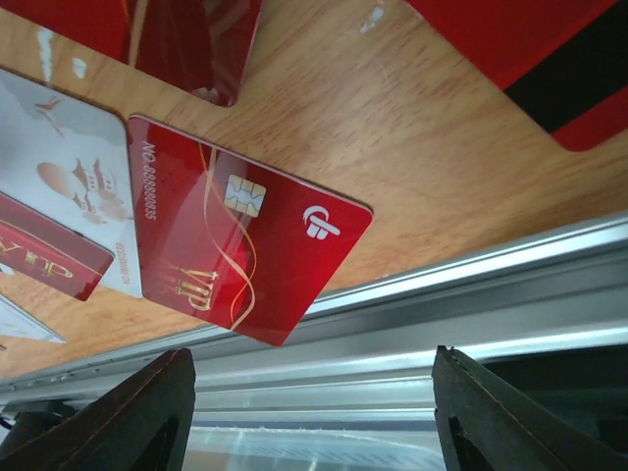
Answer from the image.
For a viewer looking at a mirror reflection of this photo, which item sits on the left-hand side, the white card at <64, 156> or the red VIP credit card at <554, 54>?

The red VIP credit card

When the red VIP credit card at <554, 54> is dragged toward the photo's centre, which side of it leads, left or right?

Left

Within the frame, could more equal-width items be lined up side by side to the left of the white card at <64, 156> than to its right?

No

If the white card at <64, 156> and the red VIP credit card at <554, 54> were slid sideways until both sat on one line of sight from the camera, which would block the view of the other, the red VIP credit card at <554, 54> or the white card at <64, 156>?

The red VIP credit card

